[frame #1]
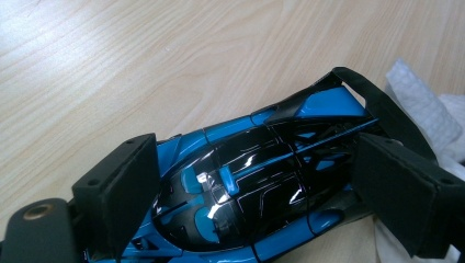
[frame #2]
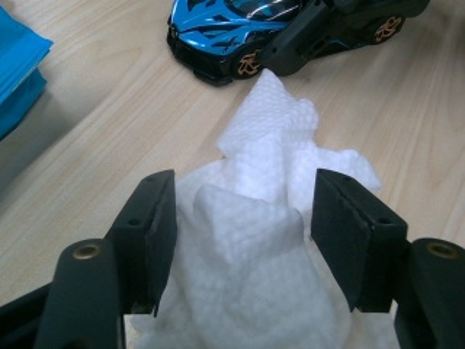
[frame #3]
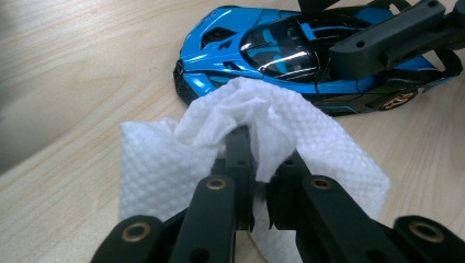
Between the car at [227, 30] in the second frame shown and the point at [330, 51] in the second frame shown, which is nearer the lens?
car at [227, 30] in the second frame shown
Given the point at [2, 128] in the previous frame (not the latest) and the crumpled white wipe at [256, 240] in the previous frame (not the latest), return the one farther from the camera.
point at [2, 128] in the previous frame (not the latest)
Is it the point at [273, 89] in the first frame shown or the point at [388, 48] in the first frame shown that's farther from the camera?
point at [388, 48] in the first frame shown
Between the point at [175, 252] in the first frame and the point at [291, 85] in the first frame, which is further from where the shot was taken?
point at [291, 85] in the first frame
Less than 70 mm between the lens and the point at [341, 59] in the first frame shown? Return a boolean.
false
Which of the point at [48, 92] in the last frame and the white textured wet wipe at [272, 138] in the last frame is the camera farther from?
point at [48, 92] in the last frame
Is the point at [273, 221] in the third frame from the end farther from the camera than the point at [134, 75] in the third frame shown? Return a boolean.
false
